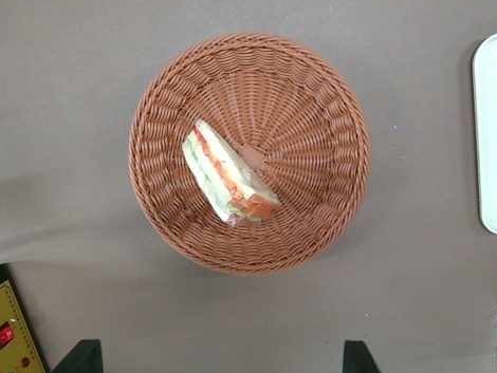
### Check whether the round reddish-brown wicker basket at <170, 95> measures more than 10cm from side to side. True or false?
True.

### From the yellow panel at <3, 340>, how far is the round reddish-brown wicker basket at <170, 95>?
39.7cm.

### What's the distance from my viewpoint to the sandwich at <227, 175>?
45.1cm.

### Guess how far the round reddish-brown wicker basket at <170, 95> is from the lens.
49.6cm.

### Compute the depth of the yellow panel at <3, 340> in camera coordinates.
54.9cm.

